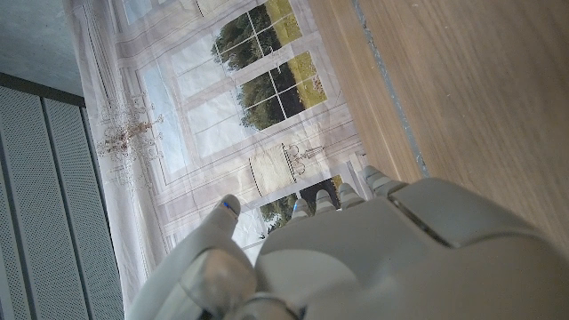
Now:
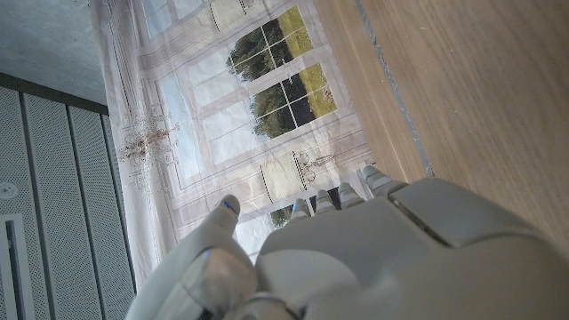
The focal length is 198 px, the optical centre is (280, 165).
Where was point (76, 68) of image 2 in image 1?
[49, 57]
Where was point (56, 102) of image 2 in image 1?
[29, 94]
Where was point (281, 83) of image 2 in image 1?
[269, 72]
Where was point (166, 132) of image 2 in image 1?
[149, 125]
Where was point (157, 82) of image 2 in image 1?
[138, 71]
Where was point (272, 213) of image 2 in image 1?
[262, 207]
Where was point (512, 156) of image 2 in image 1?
[508, 141]
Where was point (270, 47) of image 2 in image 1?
[257, 34]
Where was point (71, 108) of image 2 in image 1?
[46, 100]
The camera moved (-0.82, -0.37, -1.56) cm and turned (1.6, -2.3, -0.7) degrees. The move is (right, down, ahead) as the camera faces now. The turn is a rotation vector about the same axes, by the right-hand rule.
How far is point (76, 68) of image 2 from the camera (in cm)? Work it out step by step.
In image 1: (49, 57)
Lens distortion: small, but non-square pixels can throw off triangulation
Depth ≈ 116.2 cm
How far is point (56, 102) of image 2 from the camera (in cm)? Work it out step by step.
In image 1: (29, 94)
Lens distortion: small, but non-square pixels can throw off triangulation
Depth ≈ 124.0 cm
